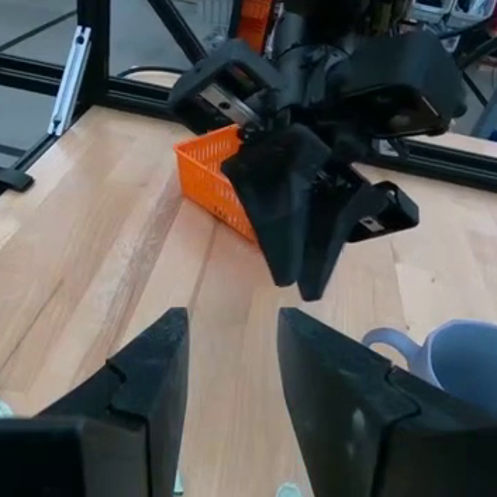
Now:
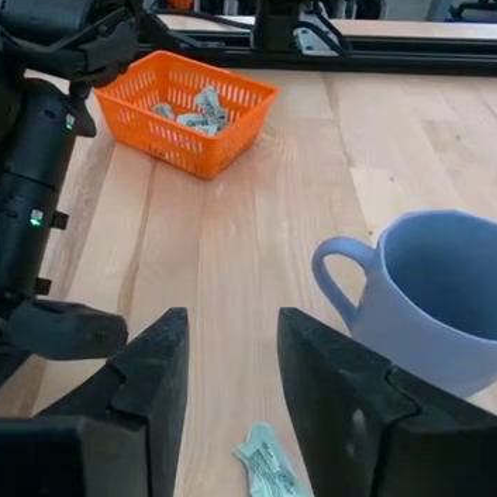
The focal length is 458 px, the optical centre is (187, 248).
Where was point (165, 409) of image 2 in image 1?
on the gripper
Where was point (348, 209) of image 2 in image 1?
[389, 300]
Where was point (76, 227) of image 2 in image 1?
[140, 268]
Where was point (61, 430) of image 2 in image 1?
on the gripper
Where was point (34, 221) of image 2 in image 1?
moved
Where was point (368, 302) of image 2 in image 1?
hidden
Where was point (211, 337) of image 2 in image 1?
[252, 395]
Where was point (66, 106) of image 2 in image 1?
moved
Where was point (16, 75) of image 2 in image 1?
moved
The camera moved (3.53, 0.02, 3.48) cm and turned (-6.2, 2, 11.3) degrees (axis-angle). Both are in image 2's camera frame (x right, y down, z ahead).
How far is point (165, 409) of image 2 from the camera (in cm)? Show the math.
Same point in image 1: it moves with the camera, so can't triangulate
Depth ≈ 7.0 cm
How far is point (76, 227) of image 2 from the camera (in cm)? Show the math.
Same point in image 1: (140, 268)
Lens distortion: small
Without the rotation = (140, 268) rotated by (6.2, -2, -11.3) degrees = (124, 229)
Shift in x = 124 − 76 = 48 px
Pixels from centre = 124 − 187 = -63 px
Depth = (focal length × move right − pixels from centre × move ahead) ÷ shift = (458 × 3.53 − (-63) × 3.48) ÷ 48 = (1616.74 − (-219.24)) ÷ 48 = 1835.98 ÷ 48 = 38.2 cm
